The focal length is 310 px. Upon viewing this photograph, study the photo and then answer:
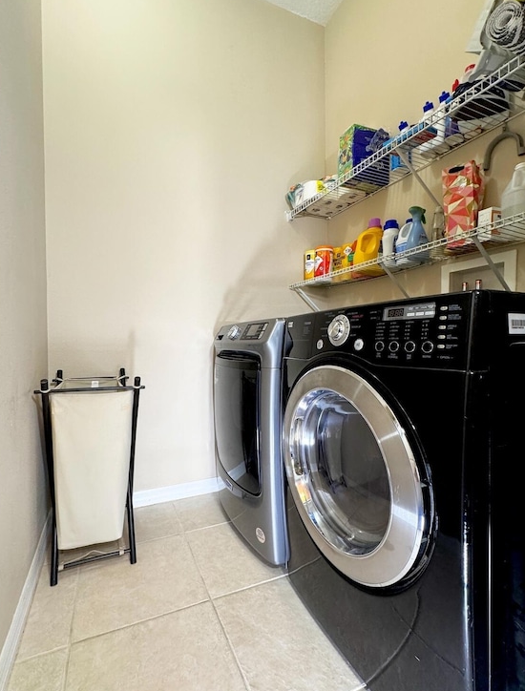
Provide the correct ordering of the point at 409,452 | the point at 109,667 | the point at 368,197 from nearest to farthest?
the point at 409,452 < the point at 109,667 < the point at 368,197

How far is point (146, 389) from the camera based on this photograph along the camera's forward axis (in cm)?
164

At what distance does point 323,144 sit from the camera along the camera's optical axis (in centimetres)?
208

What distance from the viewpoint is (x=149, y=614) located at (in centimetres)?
101

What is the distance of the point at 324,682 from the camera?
84 centimetres

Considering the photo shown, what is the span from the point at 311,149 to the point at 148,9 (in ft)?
3.74

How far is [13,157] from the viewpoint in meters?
0.96

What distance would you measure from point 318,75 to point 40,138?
1759 millimetres

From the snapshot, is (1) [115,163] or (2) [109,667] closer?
(2) [109,667]

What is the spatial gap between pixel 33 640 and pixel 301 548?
0.85 m

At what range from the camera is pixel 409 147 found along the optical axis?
52.6 inches

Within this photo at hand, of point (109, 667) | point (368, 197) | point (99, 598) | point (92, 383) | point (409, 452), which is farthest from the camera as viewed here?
point (368, 197)

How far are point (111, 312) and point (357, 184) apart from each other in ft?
4.76

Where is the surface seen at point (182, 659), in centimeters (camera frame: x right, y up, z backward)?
(-23, -89, -87)

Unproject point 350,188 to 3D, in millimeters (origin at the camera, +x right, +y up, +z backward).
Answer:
(468, 846, -1691)

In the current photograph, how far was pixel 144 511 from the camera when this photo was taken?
1.61 m

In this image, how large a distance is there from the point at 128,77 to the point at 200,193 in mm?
649

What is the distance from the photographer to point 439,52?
1376 millimetres

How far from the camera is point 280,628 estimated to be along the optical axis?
99 cm

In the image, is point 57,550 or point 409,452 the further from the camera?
point 57,550

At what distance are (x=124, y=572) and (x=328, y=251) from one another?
1.86 meters

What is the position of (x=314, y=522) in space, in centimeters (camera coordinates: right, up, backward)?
(15, -53, -95)

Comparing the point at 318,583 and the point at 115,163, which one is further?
the point at 115,163
